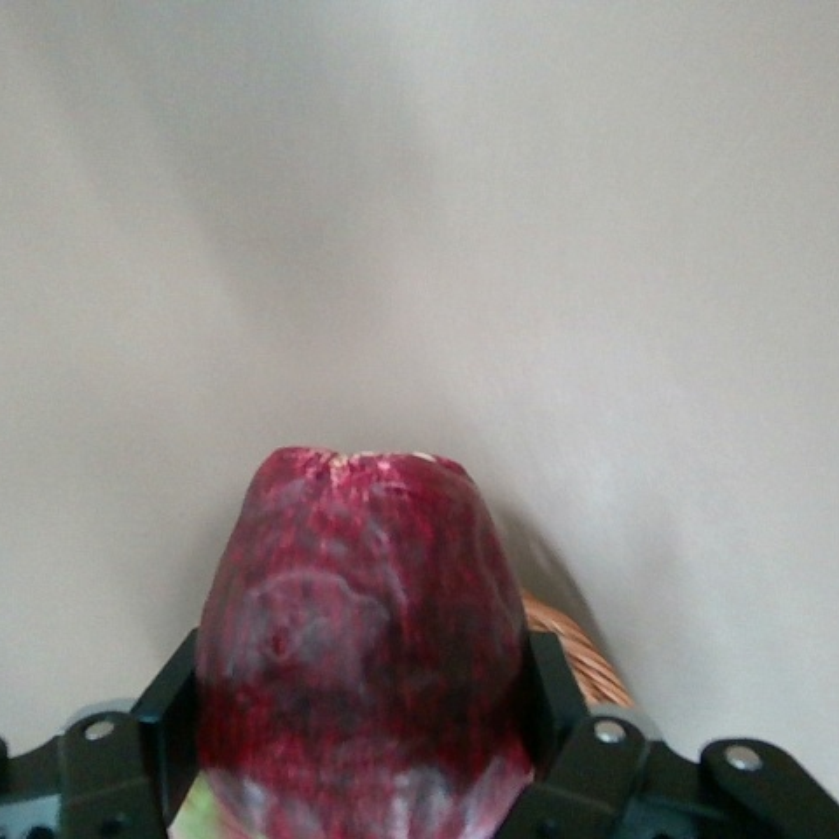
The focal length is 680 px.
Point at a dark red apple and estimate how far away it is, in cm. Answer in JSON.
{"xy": [362, 637], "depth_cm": 11.3}
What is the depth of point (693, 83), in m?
0.293
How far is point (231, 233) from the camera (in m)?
0.319
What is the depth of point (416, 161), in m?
0.307
